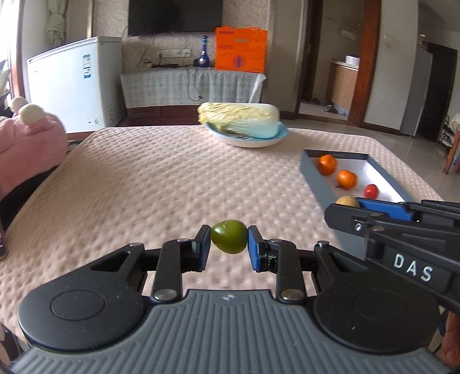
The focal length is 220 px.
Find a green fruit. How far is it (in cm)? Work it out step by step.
Pixel: (229, 235)
Opposite edges: (229, 219), (229, 253)
Size in the image = 253 - 219 = 34 px
True size ≈ 2.4 cm
Distance = focal length * true size / size in the image = 220 * 2.4 / 34 = 15.5 cm
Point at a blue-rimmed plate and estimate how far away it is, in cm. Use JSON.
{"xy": [233, 139], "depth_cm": 44.5}
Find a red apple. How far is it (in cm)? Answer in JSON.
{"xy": [371, 191], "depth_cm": 31.8}
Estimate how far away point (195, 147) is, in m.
0.466
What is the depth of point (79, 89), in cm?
131.0
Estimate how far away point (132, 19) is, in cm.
147.2
